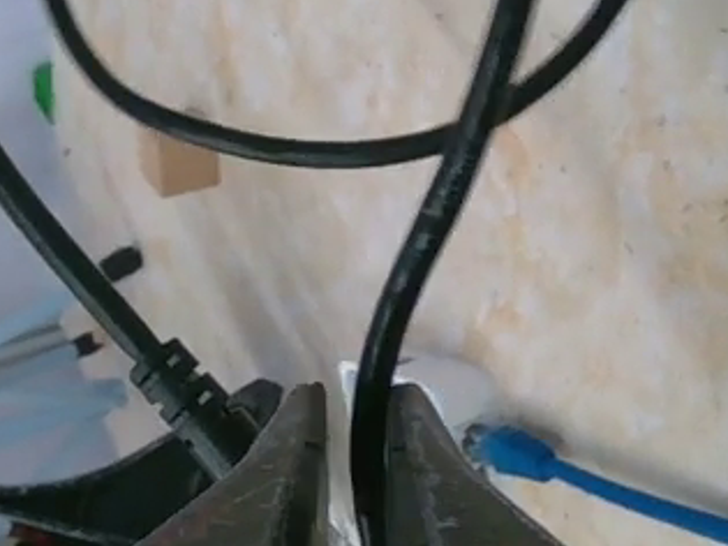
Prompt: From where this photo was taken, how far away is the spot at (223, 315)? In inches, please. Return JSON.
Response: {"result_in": 21.5}

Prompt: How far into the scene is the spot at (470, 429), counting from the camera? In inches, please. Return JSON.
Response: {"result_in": 13.2}

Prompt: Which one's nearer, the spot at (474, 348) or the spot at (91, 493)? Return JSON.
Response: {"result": "spot at (474, 348)"}

